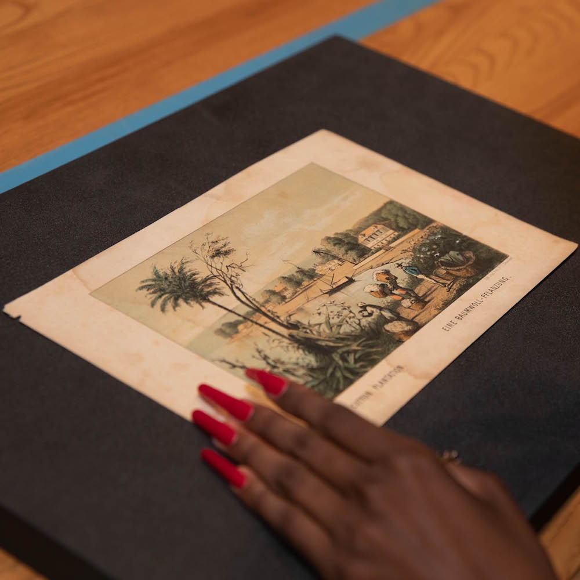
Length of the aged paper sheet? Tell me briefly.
close to 26.0 cm
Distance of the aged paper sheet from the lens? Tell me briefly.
Somewhere near 58.0 cm.
